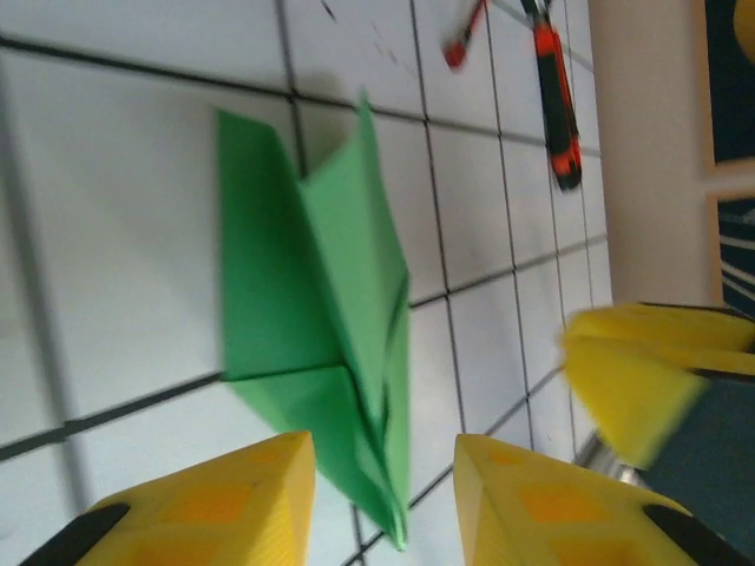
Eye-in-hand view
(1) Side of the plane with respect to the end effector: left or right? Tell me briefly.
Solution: My answer: left.
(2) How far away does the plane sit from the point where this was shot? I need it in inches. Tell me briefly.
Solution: Looks like 7.5 inches.
